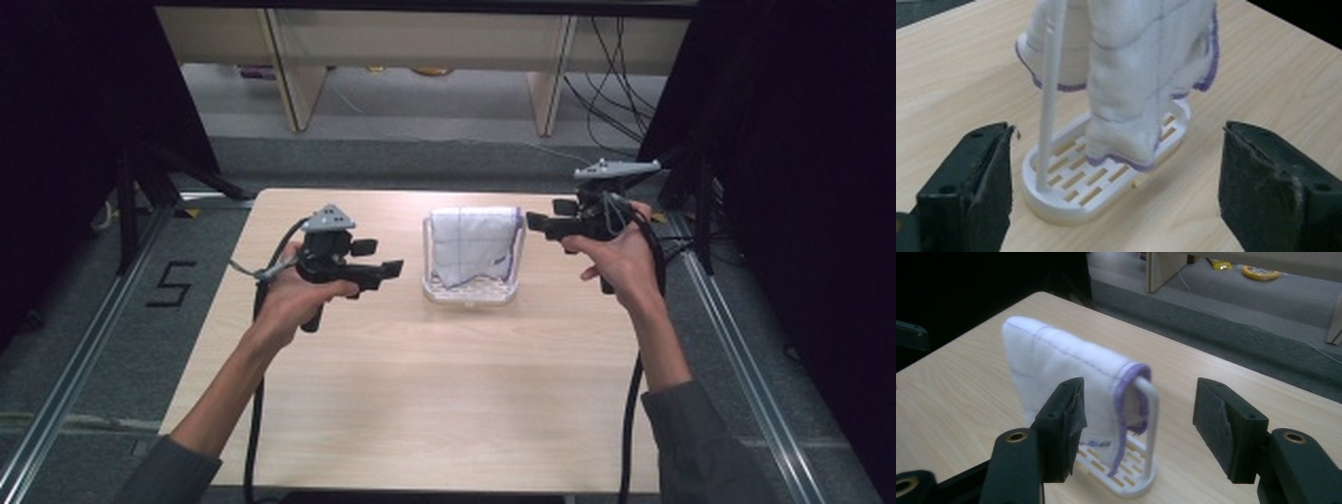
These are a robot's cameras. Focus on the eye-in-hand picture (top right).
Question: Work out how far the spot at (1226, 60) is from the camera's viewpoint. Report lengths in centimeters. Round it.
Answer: 45

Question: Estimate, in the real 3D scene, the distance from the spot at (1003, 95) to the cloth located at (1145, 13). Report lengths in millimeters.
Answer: 209

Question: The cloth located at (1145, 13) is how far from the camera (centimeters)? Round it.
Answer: 19

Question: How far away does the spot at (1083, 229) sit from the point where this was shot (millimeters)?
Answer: 285

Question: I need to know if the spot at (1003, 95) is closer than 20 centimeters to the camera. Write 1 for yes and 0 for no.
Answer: 0

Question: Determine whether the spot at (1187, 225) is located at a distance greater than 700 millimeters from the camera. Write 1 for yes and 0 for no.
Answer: 0

